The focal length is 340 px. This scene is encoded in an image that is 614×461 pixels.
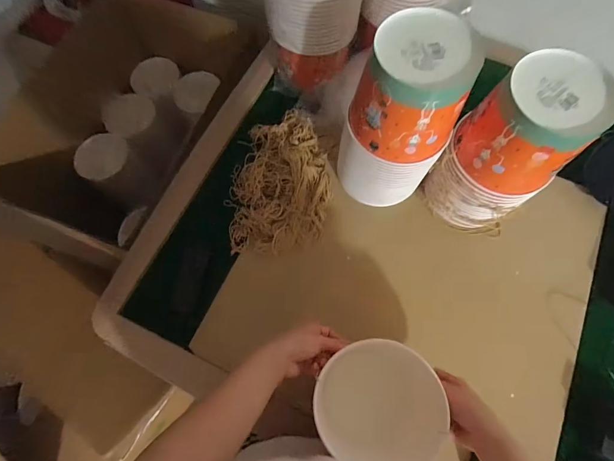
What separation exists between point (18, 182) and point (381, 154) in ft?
2.98

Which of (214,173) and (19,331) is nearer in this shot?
(214,173)

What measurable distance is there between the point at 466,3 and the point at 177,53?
875 mm

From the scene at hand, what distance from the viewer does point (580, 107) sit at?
1.345ft

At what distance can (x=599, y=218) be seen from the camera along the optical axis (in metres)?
0.62

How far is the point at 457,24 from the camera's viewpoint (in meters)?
0.42

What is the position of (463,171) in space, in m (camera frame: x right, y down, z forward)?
(0.243, -0.092, 0.522)

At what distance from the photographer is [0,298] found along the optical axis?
30.49 inches

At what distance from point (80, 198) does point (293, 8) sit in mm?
836

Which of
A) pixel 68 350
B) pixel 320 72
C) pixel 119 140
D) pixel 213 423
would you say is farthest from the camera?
pixel 119 140

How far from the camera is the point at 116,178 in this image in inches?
40.19

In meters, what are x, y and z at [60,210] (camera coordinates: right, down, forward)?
(-0.700, -0.057, 0.957)

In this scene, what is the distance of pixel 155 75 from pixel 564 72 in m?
1.08

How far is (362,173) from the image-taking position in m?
0.58

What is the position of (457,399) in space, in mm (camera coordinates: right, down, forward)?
(193, 217, 429)

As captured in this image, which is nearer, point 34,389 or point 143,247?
point 143,247

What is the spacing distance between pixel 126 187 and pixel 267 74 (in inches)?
23.72

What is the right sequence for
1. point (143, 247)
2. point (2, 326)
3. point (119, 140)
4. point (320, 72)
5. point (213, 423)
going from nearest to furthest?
point (213, 423) < point (143, 247) < point (320, 72) < point (2, 326) < point (119, 140)

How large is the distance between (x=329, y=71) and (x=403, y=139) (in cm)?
30.6

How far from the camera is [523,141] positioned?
41.8 cm

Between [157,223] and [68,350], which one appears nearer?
[157,223]

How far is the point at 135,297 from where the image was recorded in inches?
23.04

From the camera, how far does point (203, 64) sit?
1.10 m
